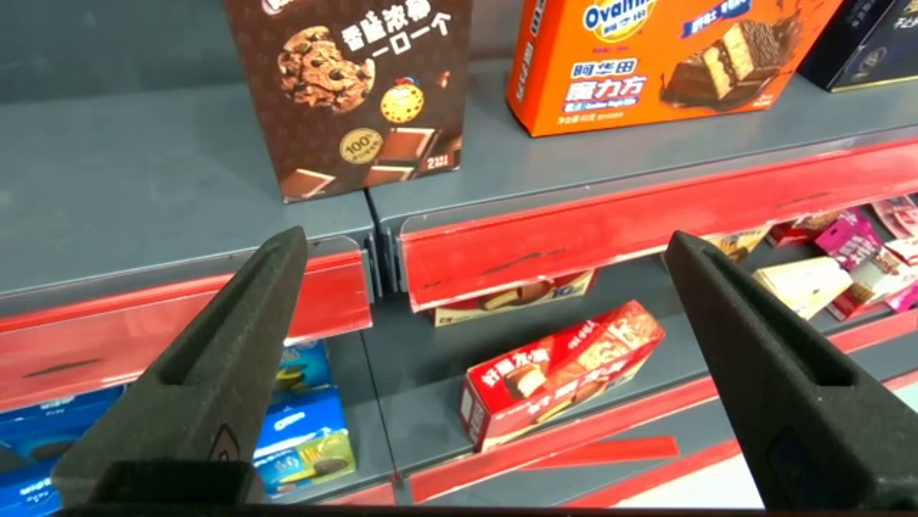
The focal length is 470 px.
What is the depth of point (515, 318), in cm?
64.7
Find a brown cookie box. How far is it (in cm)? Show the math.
Position in the image: (355, 63)
Opposite edges: (254, 100), (464, 100)
Size in the image = 464 − 254 = 210 px
Real size ≈ 8.7 cm
Distance = focal length × real size ÷ size in the image = 470 × 8.7 ÷ 210 = 19.5 cm
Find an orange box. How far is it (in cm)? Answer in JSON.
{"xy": [626, 62], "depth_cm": 23.9}
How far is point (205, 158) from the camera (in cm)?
24.1
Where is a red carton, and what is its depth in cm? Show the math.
Position in the image: (524, 387)
Opposite edges: (462, 416), (663, 332)
Size in the image = √((663 − 462)² + (416 − 332)²) = 218 px
Real size ≈ 24.2 cm
Distance = focal length × real size ÷ size in the image = 470 × 24.2 ÷ 218 = 52.2 cm
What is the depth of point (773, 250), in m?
0.740
